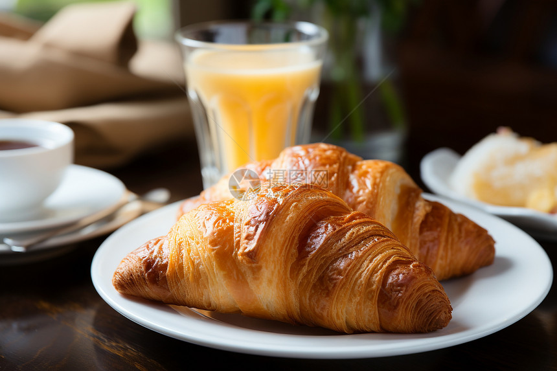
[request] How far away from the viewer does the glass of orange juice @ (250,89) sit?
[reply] Around 54.9 cm.
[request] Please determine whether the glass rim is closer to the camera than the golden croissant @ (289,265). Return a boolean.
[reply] false
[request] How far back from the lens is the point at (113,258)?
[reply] About 41.4 cm from the camera.
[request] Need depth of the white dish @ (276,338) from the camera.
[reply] About 35.6 cm.
